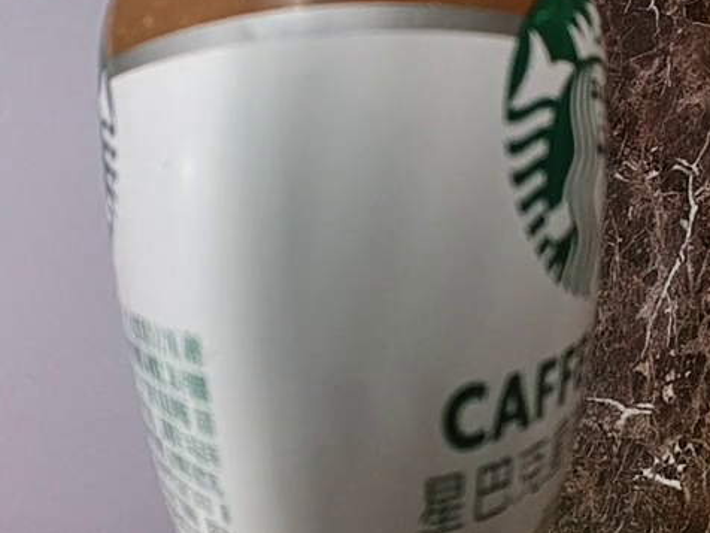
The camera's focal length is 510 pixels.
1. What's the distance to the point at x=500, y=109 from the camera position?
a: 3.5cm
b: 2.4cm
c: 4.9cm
c: 4.9cm
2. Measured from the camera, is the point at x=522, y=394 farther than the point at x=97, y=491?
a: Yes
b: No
b: No
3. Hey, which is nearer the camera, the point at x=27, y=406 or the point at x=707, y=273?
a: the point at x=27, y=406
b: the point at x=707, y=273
b: the point at x=707, y=273
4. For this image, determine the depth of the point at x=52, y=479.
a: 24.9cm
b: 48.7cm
b: 48.7cm
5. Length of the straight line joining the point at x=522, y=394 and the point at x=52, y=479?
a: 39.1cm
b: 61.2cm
b: 61.2cm
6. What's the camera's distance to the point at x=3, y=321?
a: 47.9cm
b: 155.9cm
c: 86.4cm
a: 47.9cm
